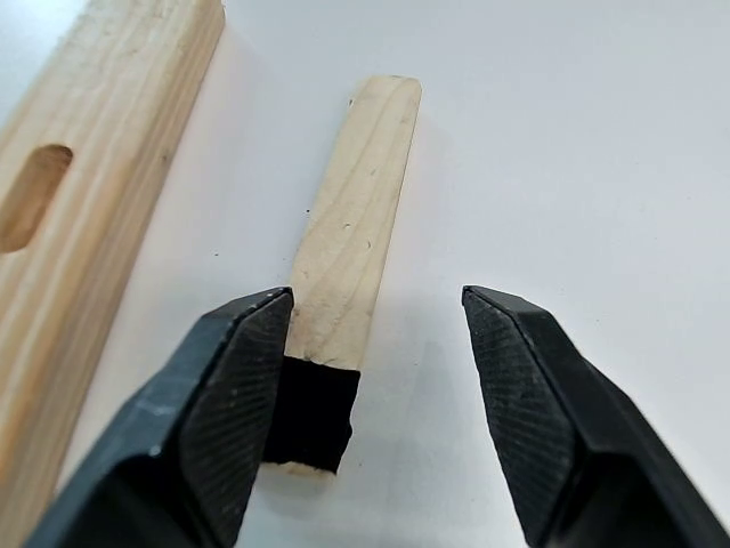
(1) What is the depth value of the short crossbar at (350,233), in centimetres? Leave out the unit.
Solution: 11.2
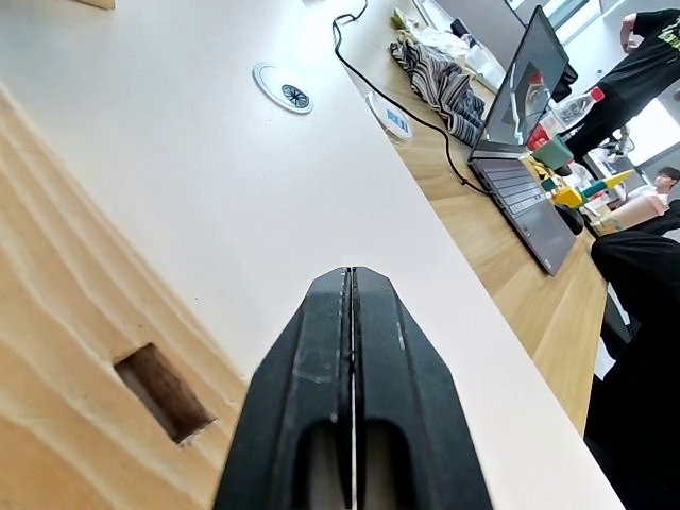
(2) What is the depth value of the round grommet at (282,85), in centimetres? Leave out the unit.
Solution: 33.3
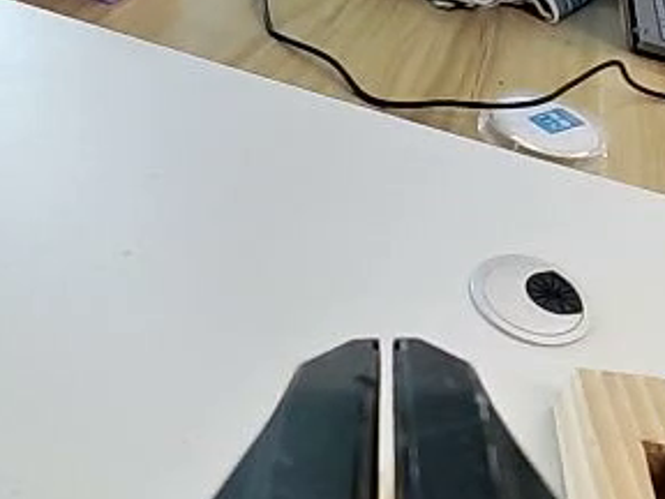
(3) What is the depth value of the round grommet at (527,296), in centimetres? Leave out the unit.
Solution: 34.2
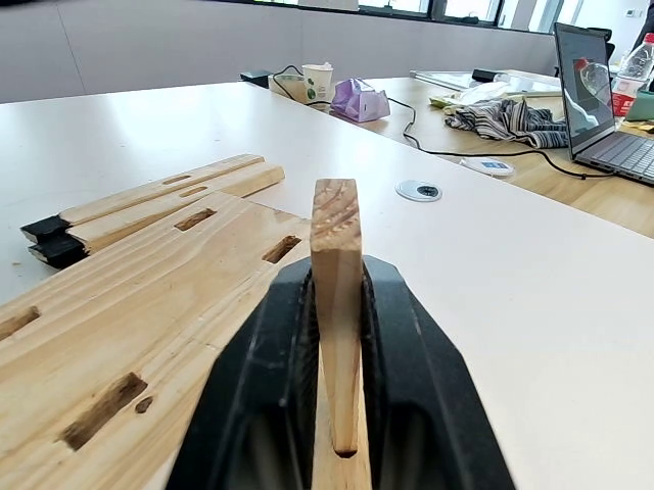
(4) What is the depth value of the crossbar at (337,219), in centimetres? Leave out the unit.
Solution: 8.4
